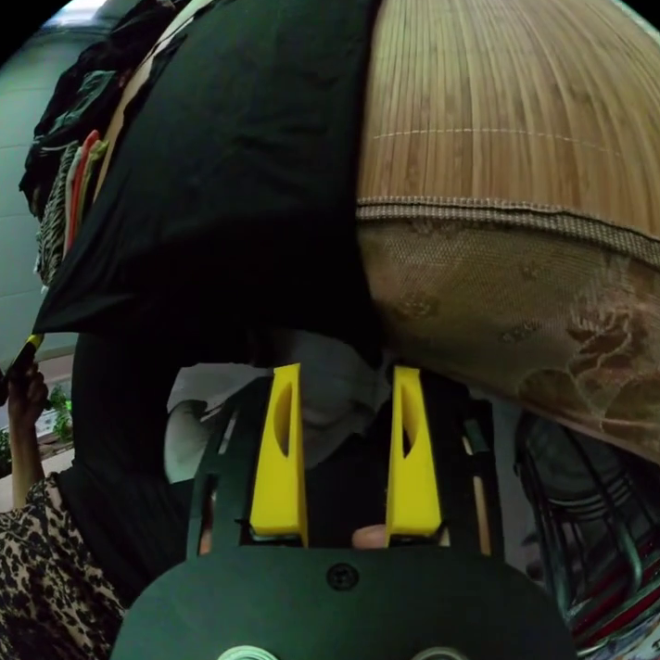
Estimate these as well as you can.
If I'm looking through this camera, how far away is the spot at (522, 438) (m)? Roughly 0.522 m.
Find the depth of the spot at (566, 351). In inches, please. Roughly 4.8 in.
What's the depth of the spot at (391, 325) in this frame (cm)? Roughly 18.7 cm.
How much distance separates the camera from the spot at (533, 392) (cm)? Roughly 16.5 cm.
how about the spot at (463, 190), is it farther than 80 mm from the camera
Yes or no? Yes.
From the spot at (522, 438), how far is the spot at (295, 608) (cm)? Roughly 75.1 cm.
